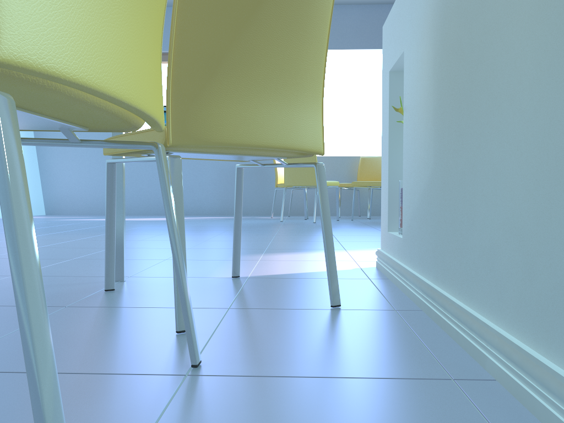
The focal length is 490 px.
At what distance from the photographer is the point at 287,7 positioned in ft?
3.14

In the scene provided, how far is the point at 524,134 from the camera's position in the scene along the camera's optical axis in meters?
0.59

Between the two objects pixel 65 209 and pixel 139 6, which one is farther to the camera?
pixel 65 209

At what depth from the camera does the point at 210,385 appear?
0.62m

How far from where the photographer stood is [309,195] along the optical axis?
587 cm

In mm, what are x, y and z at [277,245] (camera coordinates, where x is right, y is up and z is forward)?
(-22, -165, 2346)

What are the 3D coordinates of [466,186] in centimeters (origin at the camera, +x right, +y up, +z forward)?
(30, 4, 79)

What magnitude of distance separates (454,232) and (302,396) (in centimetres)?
43

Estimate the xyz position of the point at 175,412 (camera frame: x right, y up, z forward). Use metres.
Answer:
(-0.12, -0.22, 0.54)

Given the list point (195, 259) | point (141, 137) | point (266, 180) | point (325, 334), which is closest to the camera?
point (325, 334)

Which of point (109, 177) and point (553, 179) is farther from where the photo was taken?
point (109, 177)

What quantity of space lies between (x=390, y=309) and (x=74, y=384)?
0.64m

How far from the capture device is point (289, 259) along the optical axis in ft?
6.09

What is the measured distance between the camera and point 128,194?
19.5ft

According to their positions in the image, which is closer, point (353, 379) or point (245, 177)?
point (353, 379)

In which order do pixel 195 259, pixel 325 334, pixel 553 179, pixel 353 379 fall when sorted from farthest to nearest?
1. pixel 195 259
2. pixel 325 334
3. pixel 353 379
4. pixel 553 179

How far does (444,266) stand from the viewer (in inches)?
36.1

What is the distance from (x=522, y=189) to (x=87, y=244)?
7.26ft

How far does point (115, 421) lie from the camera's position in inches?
20.5

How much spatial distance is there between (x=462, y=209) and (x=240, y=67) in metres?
0.48

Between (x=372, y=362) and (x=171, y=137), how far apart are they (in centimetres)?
51

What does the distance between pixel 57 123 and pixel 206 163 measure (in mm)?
5371

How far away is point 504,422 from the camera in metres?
0.52
